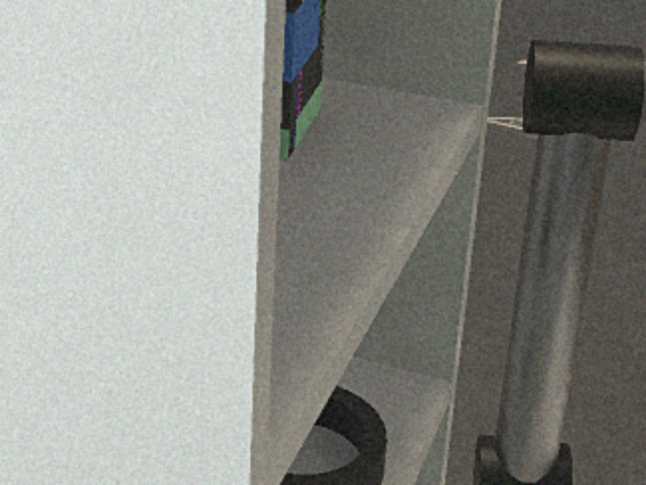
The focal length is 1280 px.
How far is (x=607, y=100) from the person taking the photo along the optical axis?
0.75 m

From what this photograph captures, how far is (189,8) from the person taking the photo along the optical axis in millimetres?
364

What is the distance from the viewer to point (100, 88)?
1.268 feet

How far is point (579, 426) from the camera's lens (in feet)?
7.80

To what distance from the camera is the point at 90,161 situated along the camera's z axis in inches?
15.78

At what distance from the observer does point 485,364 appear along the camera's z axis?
2.52 metres

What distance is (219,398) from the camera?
428mm
